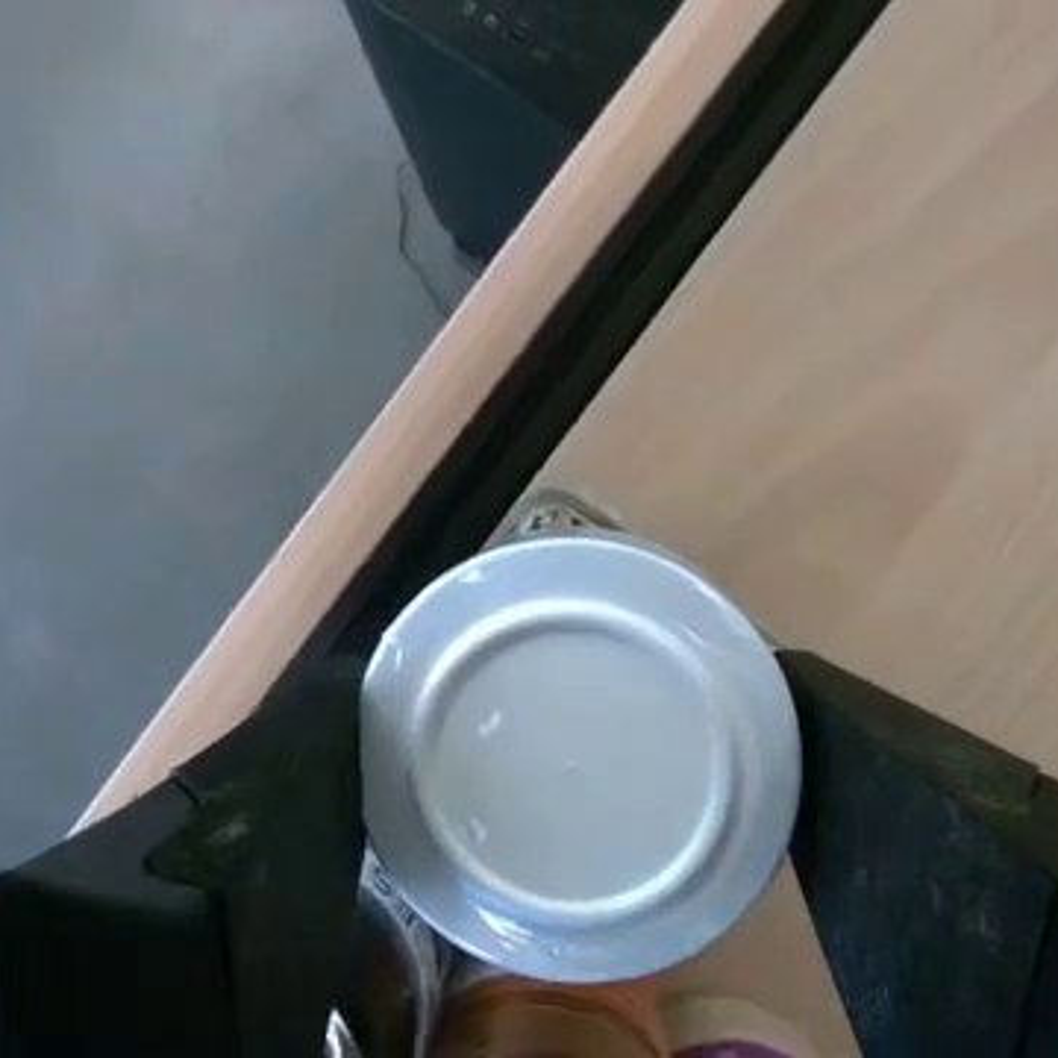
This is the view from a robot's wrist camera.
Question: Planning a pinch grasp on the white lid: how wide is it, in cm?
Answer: About 4.1 cm.

